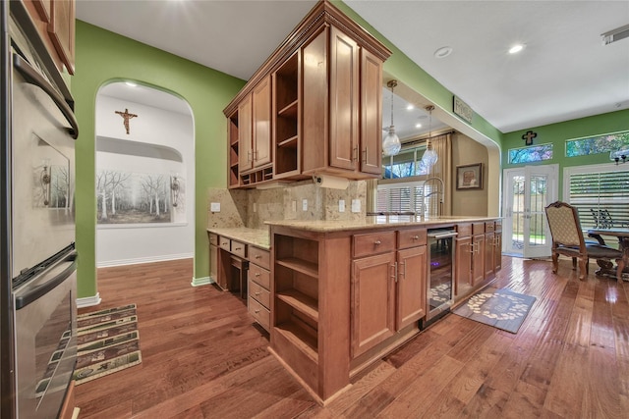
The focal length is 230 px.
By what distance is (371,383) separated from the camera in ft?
4.86

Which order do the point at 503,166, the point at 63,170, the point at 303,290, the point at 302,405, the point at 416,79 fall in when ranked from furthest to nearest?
the point at 503,166 → the point at 416,79 → the point at 303,290 → the point at 302,405 → the point at 63,170

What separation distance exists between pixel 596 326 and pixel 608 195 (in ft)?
13.7

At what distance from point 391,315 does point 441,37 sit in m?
2.96

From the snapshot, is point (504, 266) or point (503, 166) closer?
point (504, 266)

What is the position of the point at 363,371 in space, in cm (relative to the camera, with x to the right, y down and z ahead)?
(33, 109, 156)

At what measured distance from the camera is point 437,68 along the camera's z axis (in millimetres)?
3135

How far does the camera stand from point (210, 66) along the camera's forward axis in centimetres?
329

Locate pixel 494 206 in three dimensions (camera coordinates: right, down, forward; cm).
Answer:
(405, -7, 520)

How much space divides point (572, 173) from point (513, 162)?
3.37ft

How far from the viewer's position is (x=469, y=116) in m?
4.21

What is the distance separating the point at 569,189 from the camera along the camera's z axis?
16.3 feet

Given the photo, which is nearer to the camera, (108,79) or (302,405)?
(302,405)

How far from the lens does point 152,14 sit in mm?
2420

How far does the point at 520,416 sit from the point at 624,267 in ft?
14.6

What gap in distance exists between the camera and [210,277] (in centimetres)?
334

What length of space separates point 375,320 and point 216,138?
3.17 meters

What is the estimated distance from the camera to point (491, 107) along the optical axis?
4363 millimetres

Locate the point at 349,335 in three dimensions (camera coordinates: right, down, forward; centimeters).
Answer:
(22, 79, 145)

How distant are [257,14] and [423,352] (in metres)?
3.47

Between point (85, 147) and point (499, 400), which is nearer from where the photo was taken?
point (499, 400)

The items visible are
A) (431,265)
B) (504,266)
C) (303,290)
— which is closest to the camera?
(303,290)

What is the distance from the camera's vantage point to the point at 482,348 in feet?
6.03
